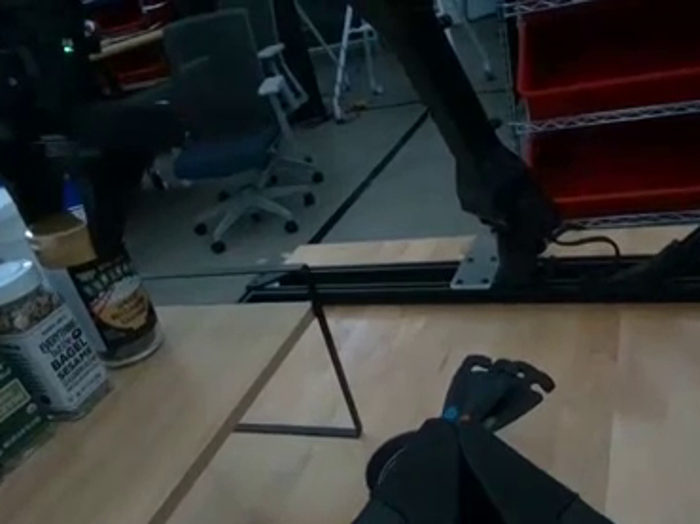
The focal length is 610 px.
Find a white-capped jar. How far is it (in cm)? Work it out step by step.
Location: (25, 320)
Edge pixels: (9, 361), (70, 313)
Span in pixels = √((70 - 9)² + (361 - 313)²) = 78 px
Actual span ≈ 4.8 cm
Distance = focal length · actual span / span in pixels = 610 · 4.8 / 78 = 37.5 cm
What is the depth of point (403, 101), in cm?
512.4
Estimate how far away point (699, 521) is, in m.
0.432
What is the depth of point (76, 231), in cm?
42.2
